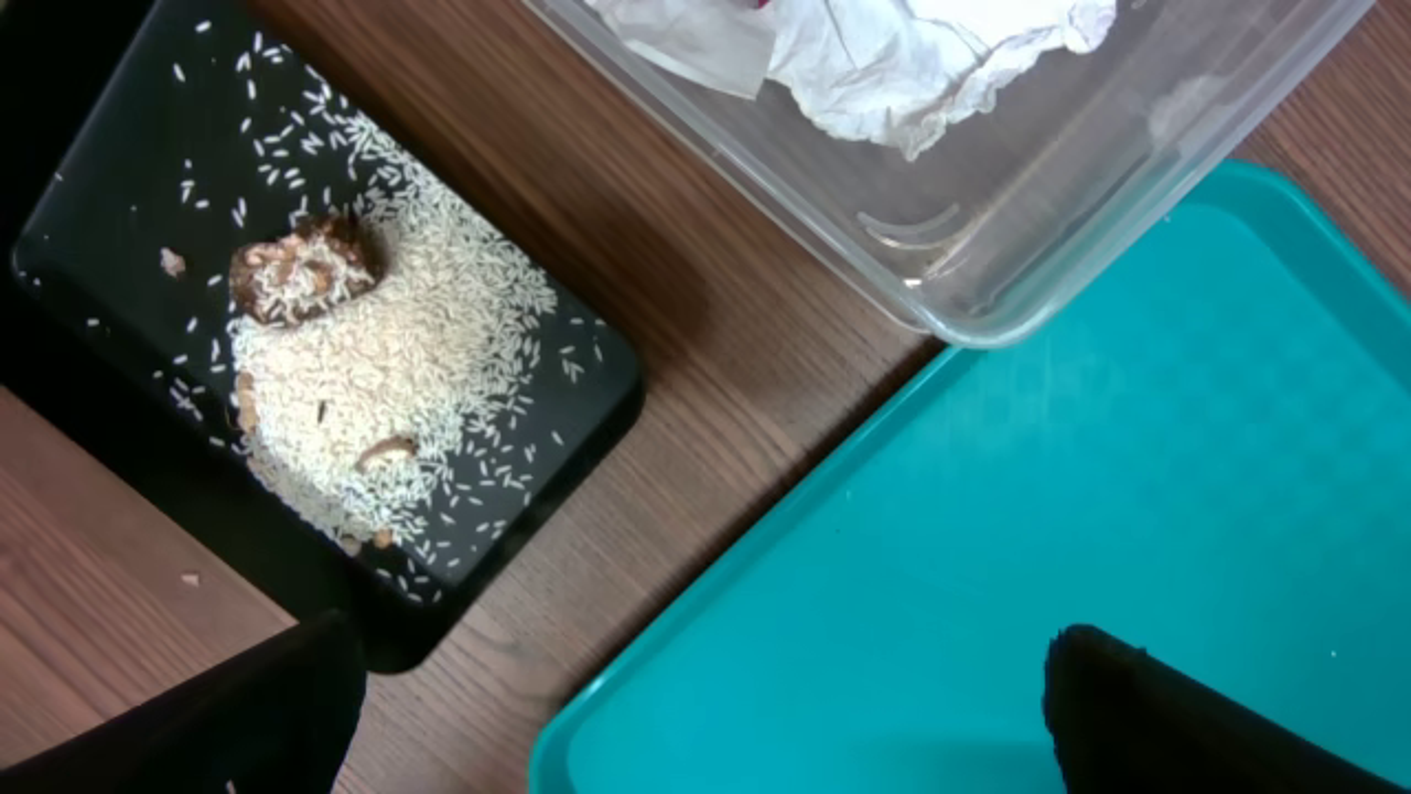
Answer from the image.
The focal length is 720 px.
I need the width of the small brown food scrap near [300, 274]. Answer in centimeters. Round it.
3 cm.
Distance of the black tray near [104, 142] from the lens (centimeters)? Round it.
31 cm.
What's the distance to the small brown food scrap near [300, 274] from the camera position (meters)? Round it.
0.28 m.
